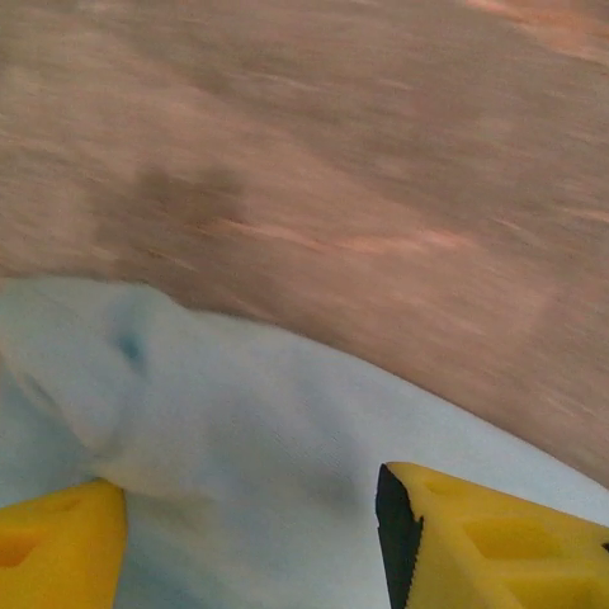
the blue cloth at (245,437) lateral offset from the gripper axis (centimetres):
left: 0.1
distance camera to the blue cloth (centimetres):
10.3
